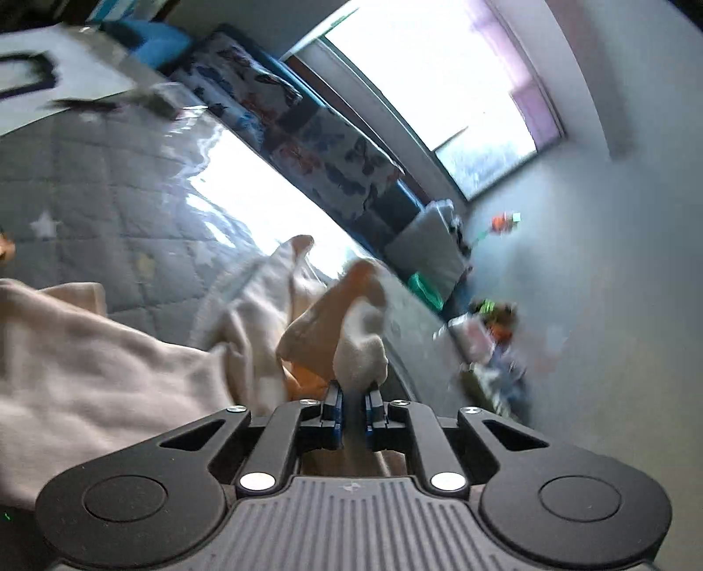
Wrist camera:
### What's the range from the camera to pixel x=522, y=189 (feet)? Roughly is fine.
The photo places pixel x=522, y=189 at a depth of 8 feet.

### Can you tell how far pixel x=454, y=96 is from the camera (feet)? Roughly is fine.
The range from the camera to pixel x=454, y=96 is 7 feet.

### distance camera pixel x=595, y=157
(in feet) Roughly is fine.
In this image, the depth of pixel x=595, y=157 is roughly 7 feet.

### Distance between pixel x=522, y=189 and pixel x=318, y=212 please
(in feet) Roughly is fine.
Pixel x=522, y=189 and pixel x=318, y=212 are 9 feet apart.

